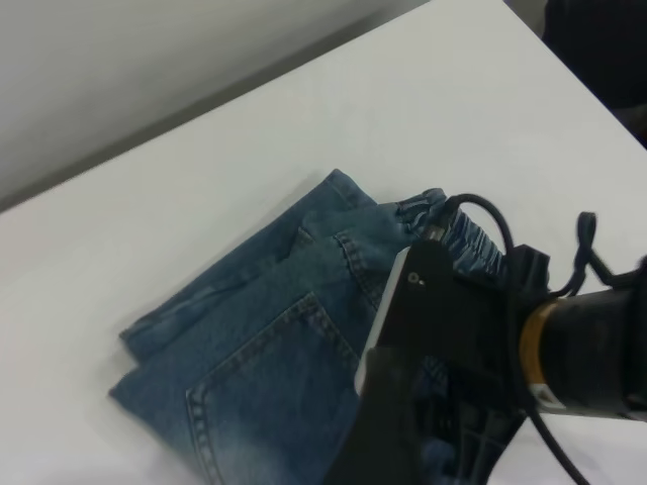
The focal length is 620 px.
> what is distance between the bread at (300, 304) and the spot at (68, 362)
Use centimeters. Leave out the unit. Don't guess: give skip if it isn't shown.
skip
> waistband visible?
Yes.
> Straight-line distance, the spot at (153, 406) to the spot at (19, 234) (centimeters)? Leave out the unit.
14.6
